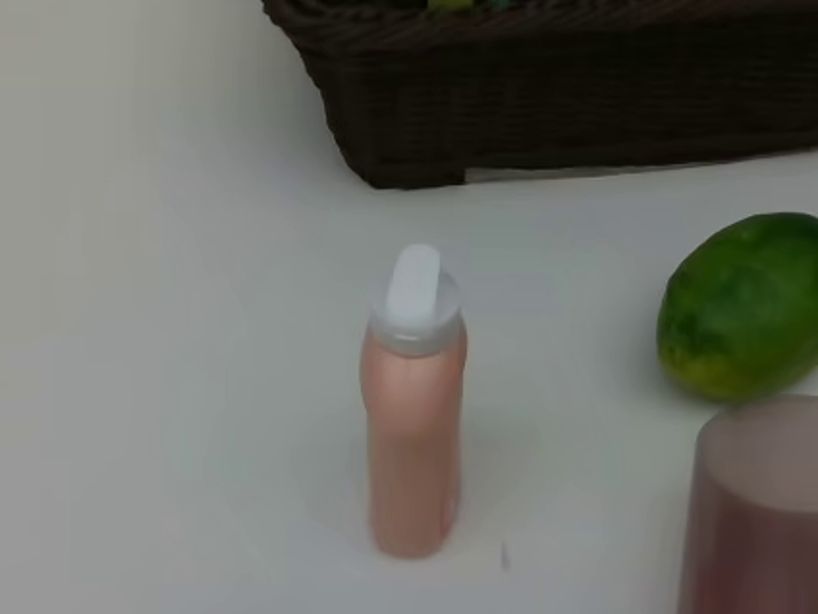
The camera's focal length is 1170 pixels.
If this photo were flipped left-to-right, would the bottle @ (413, 431) be to the left or right of the cup?
Answer: right
If this photo were rotated a quarter turn clockwise, would the cup end up below or above the bottle @ (413, 431)?
Answer: below
If I push the fruit @ (757, 306) from its left side, will it move toward the centre or away from the centre of the photo?
Answer: away from the centre
